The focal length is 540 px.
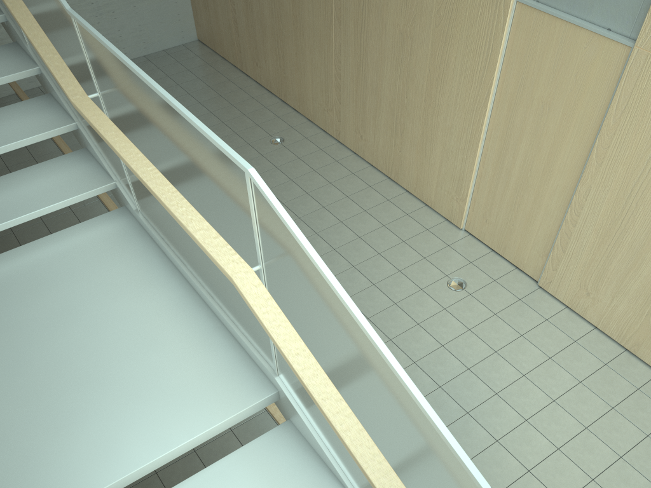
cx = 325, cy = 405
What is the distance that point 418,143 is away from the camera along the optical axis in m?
5.52

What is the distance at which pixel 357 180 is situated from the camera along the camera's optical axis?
619 centimetres

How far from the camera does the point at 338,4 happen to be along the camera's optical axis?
18.0 ft

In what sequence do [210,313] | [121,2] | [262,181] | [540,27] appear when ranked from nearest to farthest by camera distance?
1. [262,181]
2. [210,313]
3. [540,27]
4. [121,2]

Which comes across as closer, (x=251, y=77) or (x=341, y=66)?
(x=341, y=66)

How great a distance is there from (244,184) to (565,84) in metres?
3.48

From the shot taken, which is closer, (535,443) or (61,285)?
(61,285)

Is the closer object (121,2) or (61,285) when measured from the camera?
(61,285)

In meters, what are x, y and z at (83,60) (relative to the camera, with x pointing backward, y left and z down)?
(-2.59, 1.16, -1.65)

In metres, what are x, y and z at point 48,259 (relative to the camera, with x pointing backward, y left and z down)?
(-3.07, 1.57, -0.83)

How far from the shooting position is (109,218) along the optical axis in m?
3.28

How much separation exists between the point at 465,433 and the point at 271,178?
3890 millimetres

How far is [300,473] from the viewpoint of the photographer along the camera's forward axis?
242 centimetres

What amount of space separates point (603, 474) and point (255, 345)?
2.89 m

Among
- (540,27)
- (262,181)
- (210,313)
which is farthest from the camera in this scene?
(540,27)

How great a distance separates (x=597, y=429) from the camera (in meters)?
4.20

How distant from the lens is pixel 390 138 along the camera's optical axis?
5853mm

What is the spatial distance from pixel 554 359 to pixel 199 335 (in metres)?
3.22

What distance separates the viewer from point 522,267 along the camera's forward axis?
205 inches

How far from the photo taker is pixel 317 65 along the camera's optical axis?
6277mm

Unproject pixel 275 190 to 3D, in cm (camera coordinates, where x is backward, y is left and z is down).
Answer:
(-611, 56, -244)

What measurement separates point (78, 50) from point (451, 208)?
3927 millimetres

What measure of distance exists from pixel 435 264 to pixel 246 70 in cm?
465
